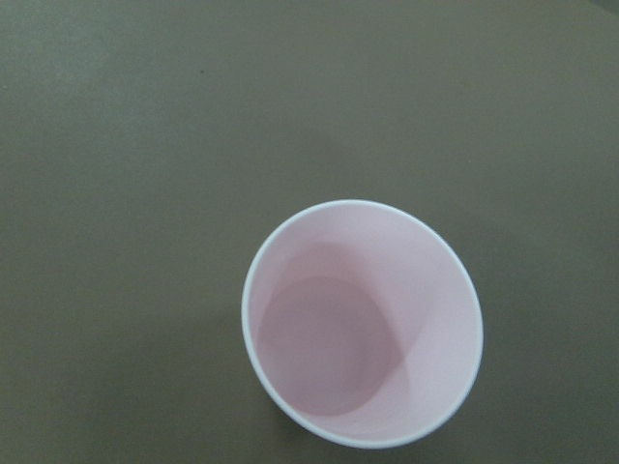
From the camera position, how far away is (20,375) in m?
0.19

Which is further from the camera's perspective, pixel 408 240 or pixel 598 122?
pixel 598 122

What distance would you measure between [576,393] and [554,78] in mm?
211

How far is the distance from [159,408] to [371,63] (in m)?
0.23

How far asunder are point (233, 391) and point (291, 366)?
1.09 inches

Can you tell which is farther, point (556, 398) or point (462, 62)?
point (462, 62)

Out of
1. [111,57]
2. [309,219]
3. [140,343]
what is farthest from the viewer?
[111,57]

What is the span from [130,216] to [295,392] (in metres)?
0.12

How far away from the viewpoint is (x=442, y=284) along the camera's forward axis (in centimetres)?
16.0

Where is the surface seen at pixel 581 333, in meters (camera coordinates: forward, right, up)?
(0.242, 0.147, -0.053)

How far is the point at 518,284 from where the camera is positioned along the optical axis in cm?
24.6

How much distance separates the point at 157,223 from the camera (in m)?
0.22

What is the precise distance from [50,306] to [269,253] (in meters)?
0.12

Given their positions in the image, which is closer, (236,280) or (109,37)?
(236,280)

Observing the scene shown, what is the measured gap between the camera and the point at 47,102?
237 millimetres

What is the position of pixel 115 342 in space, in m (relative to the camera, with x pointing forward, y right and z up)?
(0.199, -0.086, -0.048)

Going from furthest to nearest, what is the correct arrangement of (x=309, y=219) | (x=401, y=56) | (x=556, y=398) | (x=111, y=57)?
1. (x=401, y=56)
2. (x=111, y=57)
3. (x=556, y=398)
4. (x=309, y=219)

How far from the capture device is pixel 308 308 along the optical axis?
0.21 metres

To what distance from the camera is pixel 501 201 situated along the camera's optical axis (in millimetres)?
265

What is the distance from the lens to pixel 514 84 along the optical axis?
0.30 m

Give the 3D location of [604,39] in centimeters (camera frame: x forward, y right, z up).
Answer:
(34.0, 22.4, 14.9)

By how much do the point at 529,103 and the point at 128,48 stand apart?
255mm

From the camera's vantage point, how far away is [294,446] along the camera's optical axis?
196 millimetres
